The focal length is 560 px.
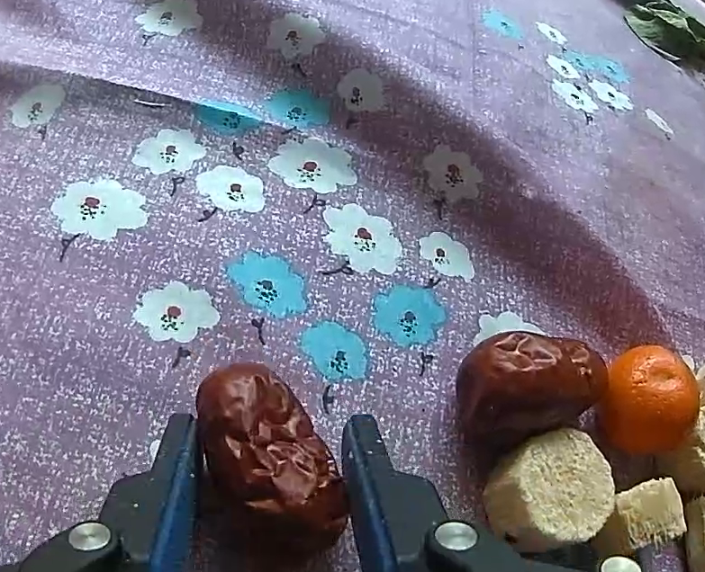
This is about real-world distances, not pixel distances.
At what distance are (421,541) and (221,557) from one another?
5.8 centimetres

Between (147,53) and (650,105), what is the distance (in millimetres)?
273

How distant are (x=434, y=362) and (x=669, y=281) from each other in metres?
0.124

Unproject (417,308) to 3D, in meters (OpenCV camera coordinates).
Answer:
(0.019, 0.007, 0.164)

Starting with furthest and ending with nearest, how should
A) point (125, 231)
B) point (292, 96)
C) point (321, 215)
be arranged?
point (292, 96) > point (321, 215) > point (125, 231)

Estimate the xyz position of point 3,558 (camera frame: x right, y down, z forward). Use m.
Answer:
(-0.078, 0.064, 0.097)

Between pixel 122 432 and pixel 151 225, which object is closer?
pixel 122 432

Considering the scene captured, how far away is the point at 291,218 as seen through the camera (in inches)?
6.58

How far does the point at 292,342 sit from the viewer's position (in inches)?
5.78

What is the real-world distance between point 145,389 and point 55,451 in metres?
0.028

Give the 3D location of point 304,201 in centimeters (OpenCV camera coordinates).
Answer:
(-1.5, -2.6, 17.2)

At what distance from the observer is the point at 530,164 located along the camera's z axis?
7.18 inches

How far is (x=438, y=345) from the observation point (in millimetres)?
160

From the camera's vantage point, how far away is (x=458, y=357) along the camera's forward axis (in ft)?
0.524

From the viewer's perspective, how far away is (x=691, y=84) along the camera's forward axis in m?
0.326

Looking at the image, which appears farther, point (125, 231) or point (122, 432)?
point (125, 231)

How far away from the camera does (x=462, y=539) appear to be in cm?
8.0

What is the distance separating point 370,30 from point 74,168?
0.146m

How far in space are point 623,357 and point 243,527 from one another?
0.398 ft

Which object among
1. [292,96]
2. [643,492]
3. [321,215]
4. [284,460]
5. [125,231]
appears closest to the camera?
[284,460]

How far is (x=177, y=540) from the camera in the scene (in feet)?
0.276

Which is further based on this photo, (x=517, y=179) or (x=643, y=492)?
(x=517, y=179)

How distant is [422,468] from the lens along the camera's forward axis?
14.0 centimetres
